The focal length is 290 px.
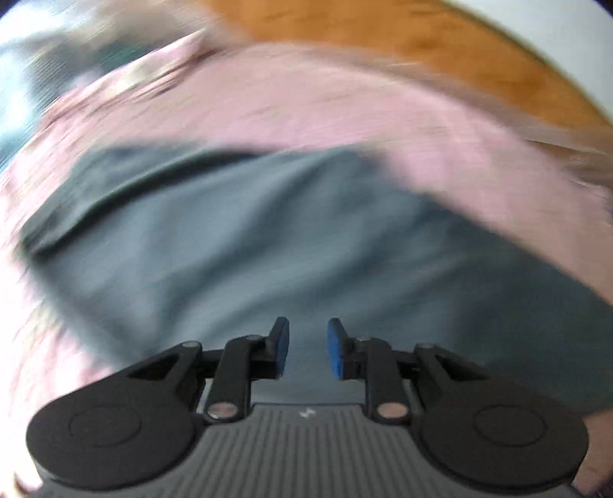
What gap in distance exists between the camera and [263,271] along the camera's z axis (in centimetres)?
24.8

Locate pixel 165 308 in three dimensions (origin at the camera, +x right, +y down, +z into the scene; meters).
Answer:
(-0.120, 0.038, 0.219)

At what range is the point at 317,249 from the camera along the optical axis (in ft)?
0.863

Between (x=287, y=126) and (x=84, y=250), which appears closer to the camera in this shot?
(x=84, y=250)

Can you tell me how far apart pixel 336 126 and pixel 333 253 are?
0.235 meters

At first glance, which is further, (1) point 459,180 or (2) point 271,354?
(1) point 459,180

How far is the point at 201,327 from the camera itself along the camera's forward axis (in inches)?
8.52

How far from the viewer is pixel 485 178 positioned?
39.9cm

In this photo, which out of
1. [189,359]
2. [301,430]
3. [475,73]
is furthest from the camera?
[475,73]

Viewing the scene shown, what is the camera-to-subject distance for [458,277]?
0.895 feet

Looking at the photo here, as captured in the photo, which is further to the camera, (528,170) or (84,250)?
(528,170)

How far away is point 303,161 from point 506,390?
0.305 m

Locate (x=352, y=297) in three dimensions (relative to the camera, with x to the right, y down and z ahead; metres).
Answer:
(0.038, 0.029, 0.247)

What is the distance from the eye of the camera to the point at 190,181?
11.54 inches

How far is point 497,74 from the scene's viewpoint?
414mm

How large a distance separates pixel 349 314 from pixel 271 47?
0.538 meters

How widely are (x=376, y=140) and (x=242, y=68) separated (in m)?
0.298

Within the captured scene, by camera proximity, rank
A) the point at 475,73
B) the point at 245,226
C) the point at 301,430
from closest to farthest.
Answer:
the point at 301,430 < the point at 245,226 < the point at 475,73

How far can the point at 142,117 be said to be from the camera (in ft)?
1.149

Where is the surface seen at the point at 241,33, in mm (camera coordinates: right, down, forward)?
(-134, -464, 430)

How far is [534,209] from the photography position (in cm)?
39.2

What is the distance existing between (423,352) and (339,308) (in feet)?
0.500

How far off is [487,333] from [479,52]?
55.1 cm
